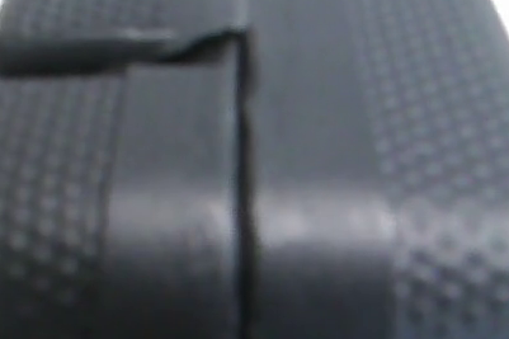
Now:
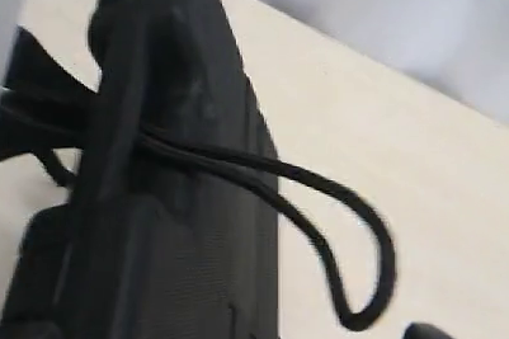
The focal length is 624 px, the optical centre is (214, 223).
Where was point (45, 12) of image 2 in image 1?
out of view
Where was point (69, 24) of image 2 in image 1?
out of view
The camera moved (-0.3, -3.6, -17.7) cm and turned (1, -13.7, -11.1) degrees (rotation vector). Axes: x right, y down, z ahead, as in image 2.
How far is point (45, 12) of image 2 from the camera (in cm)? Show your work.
In image 1: out of view, so can't triangulate
Estimated depth ≈ 60.9 cm
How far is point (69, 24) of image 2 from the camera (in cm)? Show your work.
In image 1: out of view, so can't triangulate
Estimated depth ≈ 60.7 cm
